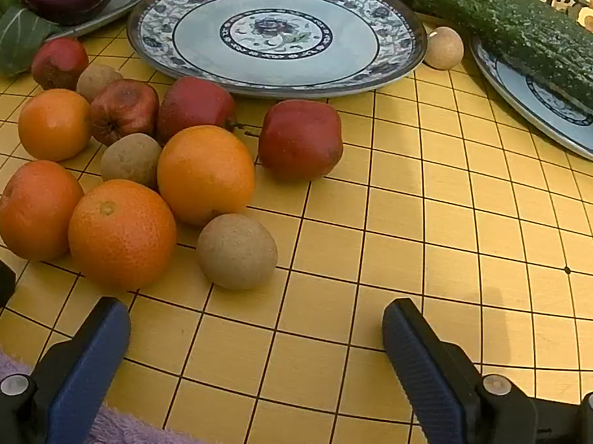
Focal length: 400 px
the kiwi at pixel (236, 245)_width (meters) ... 0.024
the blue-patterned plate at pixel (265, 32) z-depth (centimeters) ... 22.6
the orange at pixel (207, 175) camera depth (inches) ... 5.0
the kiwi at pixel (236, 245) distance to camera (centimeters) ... 11.7
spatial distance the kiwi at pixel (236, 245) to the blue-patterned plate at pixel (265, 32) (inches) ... 6.2
